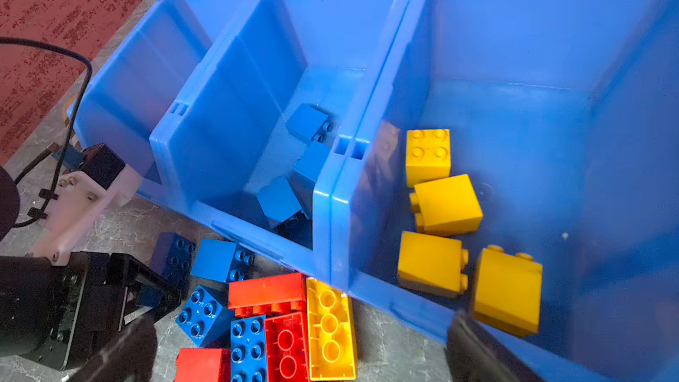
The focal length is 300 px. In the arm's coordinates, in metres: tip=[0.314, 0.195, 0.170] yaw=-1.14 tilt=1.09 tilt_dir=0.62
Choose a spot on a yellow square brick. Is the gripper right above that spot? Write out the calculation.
Yellow square brick: pixel (432, 257)
Where the gripper would land: (370, 363)
Error right in the image: about 0.055 m
Error up in the image: about 0.056 m
Image right, in the arm's axes = (cos(yaw), sin(yaw)) = (cos(-1.14), sin(-1.14)) = (0.418, -0.909)
Image up, in the arm's axes = (-sin(yaw), cos(yaw)) = (0.909, 0.418)
Move = error right * image right + error up * image up = 0.055 * (0.418, -0.909) + 0.056 * (0.909, 0.418) = (0.074, -0.027) m
Goal = tip + move = (0.314, 0.195) + (0.074, -0.027) = (0.388, 0.168) m
Distance to move = sqrt(0.074^2 + (-0.027)^2) = 0.079 m
Lined up (within 0.02 m)? 0.079 >= 0.02, so no
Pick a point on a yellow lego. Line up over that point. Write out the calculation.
Yellow lego: pixel (509, 277)
Where the gripper would land: (370, 363)
Error right in the image: about 0.096 m
Error up in the image: about 0.041 m
Image right, in the arm's axes = (cos(yaw), sin(yaw)) = (cos(-1.14), sin(-1.14)) = (0.418, -0.909)
Image up, in the arm's axes = (-sin(yaw), cos(yaw)) = (0.909, 0.418)
Move = error right * image right + error up * image up = 0.096 * (0.418, -0.909) + 0.041 * (0.909, 0.418) = (0.077, -0.070) m
Goal = tip + move = (0.314, 0.195) + (0.077, -0.070) = (0.391, 0.125) m
Distance to move = sqrt(0.077^2 + (-0.070)^2) = 0.104 m
Lined up already (within 0.02 m)? 0.104 >= 0.02, so no
